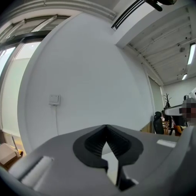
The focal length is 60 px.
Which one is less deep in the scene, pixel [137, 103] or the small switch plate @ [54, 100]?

The small switch plate @ [54, 100].

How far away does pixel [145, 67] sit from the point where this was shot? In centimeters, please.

145.4 centimeters.

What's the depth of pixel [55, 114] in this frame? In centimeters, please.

Depth: 40.3 centimeters.

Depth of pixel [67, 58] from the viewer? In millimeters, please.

Roughly 498 millimeters.

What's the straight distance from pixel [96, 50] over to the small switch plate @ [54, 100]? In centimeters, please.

About 77.3 centimeters.

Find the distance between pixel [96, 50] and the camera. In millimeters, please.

Close to 662 millimeters.

